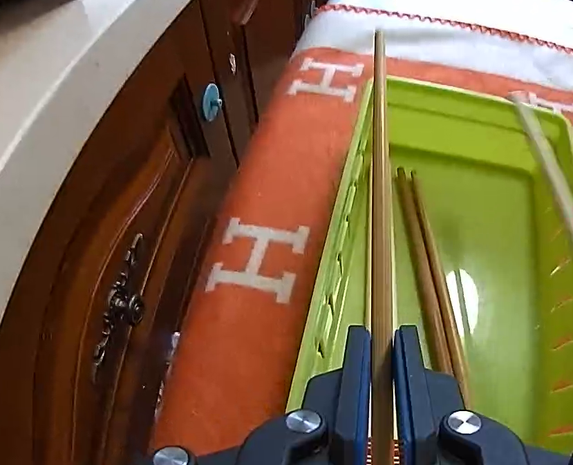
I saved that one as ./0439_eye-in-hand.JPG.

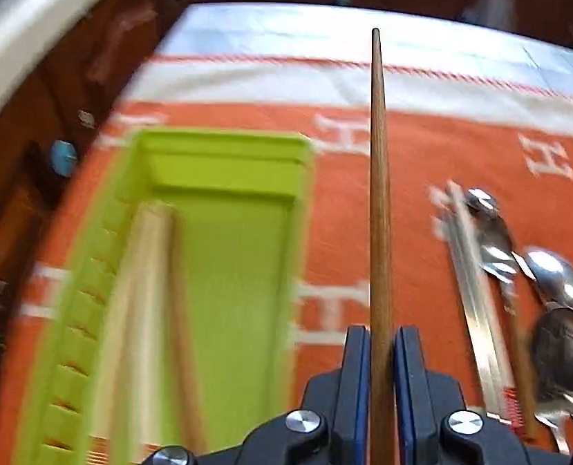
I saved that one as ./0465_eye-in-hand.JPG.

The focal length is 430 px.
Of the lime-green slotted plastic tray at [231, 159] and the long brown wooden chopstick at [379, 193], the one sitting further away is the lime-green slotted plastic tray.
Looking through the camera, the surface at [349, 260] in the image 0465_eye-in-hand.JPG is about 25.3 cm away.
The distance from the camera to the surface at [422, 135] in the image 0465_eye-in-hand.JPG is 32.2 cm.
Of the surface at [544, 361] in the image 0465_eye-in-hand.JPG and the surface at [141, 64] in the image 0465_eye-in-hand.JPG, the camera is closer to the surface at [544, 361] in the image 0465_eye-in-hand.JPG.
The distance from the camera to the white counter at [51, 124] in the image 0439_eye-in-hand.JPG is 16.9 cm.
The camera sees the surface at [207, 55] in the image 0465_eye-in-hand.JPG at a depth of 39.7 cm.
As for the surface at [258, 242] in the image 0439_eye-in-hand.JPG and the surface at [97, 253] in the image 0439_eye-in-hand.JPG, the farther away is the surface at [97, 253] in the image 0439_eye-in-hand.JPG.
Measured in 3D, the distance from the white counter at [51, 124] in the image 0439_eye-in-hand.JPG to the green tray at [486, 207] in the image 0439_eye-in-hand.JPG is 23.1 cm.
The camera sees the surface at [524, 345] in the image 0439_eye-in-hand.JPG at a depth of 17.7 cm.
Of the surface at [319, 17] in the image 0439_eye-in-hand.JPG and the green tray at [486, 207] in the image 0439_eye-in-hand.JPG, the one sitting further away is the surface at [319, 17] in the image 0439_eye-in-hand.JPG.
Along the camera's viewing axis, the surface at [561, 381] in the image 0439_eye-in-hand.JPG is 14.7 cm out.
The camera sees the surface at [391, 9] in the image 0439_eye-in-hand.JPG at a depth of 35.0 cm.
